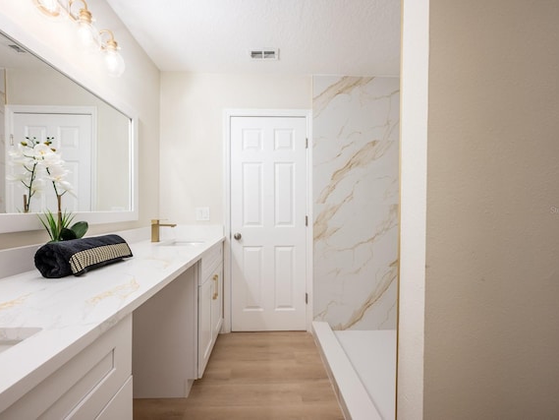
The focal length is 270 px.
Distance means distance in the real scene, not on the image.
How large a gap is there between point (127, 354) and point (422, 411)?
0.89m

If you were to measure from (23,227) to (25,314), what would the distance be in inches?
25.5

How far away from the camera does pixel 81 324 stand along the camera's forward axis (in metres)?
0.59

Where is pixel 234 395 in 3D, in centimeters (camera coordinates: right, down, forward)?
(-28, 113, 166)

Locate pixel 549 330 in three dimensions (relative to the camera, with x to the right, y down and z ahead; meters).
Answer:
(0.83, 0.37, 0.86)

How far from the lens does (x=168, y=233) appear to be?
2.51 metres

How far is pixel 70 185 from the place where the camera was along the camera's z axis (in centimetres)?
134

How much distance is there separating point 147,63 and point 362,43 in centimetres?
176

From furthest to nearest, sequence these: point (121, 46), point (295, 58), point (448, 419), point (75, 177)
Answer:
point (295, 58)
point (121, 46)
point (75, 177)
point (448, 419)

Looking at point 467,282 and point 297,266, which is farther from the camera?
point 297,266

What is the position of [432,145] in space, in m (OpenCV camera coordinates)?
(0.45, -0.19, 0.82)

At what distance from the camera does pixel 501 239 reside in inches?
33.2

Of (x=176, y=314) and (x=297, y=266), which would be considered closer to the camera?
(x=176, y=314)

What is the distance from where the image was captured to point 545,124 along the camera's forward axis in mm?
853

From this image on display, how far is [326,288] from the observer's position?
2.61 meters

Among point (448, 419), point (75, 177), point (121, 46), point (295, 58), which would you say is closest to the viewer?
point (448, 419)

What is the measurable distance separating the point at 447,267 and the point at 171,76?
2710mm

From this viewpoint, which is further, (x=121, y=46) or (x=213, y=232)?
(x=213, y=232)

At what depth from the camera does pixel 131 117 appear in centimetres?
201

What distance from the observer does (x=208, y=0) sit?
5.48 feet

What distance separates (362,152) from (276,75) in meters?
1.10

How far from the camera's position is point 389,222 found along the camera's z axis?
2655 mm

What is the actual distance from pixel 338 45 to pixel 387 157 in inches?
42.8
